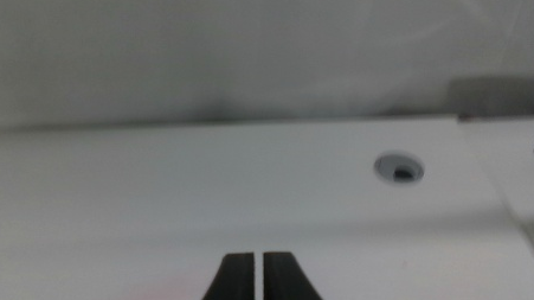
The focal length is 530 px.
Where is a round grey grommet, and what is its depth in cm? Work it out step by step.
Location: (399, 167)
Edges: (374, 167), (423, 167)
Apparent span = 423 − 374 = 49 px
True span ≈ 5.7 cm
Depth = focal length × true span / apparent span = 530 × 5.7 / 49 = 61.7 cm
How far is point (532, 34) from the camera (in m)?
0.718
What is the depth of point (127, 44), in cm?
64.3
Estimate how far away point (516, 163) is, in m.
0.658
